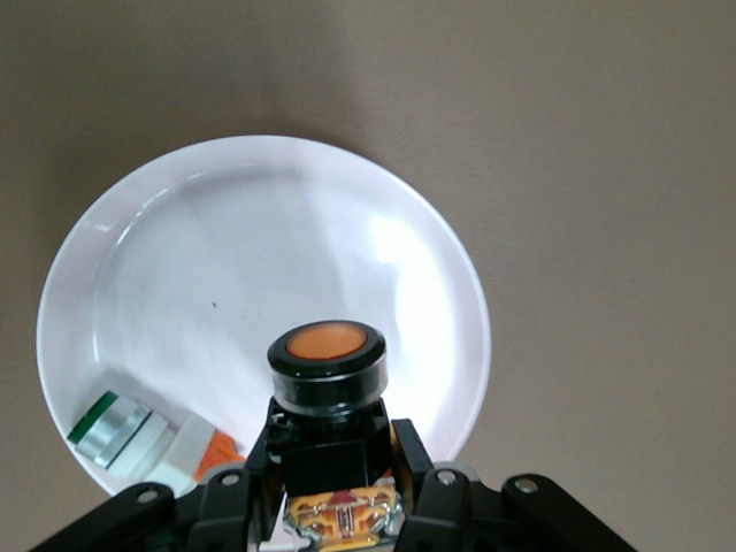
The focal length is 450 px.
The depth of point (105, 239) is seventeen centimetres.
Comparing how far point (604, 173) and the switch at (328, 358) are from the camera, the nearer is the switch at (328, 358).
The 3D distance between the plate at (231, 254) and point (343, 222) comes to five centimetres.
